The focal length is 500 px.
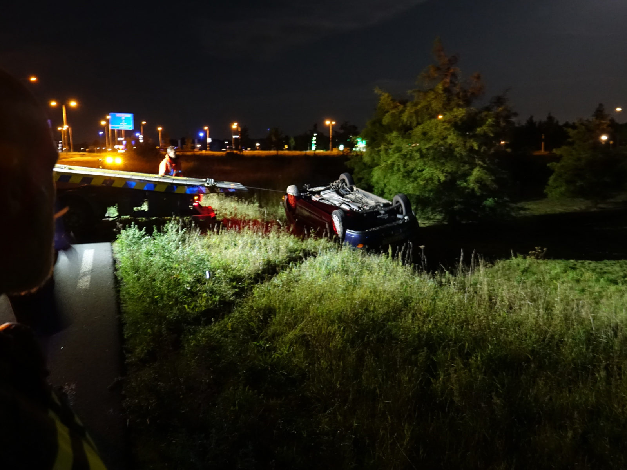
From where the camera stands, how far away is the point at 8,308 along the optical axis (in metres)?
5.80

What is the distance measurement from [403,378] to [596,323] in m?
3.13

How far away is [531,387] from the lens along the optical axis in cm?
432

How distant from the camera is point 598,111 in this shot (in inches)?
838

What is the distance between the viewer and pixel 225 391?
4.01 metres

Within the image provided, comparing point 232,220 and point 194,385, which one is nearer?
point 194,385

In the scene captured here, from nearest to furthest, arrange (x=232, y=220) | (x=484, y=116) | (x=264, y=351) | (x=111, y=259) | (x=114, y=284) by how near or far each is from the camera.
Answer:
(x=264, y=351) → (x=114, y=284) → (x=111, y=259) → (x=232, y=220) → (x=484, y=116)

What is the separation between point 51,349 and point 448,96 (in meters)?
12.2

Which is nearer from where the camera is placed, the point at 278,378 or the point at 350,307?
the point at 278,378

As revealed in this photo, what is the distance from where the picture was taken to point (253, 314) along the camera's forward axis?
18.7 ft

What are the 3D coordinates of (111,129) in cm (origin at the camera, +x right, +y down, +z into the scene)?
(-2444, -1273, 5960)

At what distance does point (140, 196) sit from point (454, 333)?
24.9ft

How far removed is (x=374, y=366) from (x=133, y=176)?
670 cm

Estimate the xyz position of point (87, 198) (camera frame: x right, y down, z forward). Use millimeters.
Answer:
(-4641, -753, 10113)

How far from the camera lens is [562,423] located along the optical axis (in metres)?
3.83

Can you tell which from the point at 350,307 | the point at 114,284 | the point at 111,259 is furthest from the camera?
the point at 111,259

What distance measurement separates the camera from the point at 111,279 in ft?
23.9

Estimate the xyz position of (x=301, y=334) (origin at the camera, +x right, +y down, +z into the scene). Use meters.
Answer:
(-0.12, 1.05, 5.20)

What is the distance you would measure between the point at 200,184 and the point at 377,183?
745cm

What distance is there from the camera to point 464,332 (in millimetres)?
5338

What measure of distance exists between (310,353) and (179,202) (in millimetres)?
6831

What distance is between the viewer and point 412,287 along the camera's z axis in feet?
22.9
